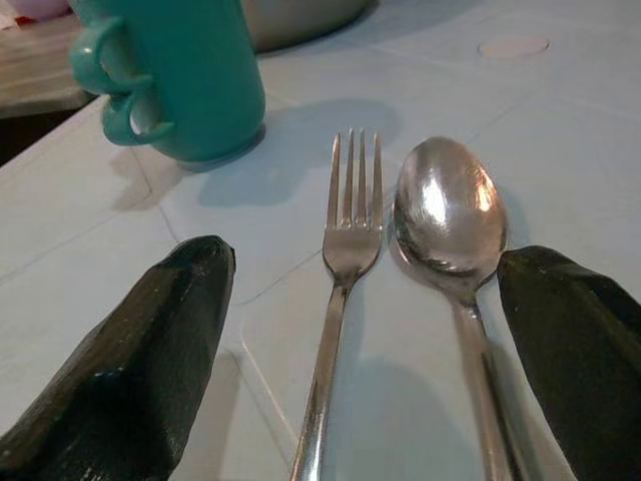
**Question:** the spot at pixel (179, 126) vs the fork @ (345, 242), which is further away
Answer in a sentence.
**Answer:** It's the spot at pixel (179, 126).

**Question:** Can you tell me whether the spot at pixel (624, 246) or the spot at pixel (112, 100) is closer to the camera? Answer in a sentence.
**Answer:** The spot at pixel (624, 246) is closer to the camera.

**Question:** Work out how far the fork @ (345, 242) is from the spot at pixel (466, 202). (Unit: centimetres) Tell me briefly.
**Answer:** Looks like 4.9 cm.

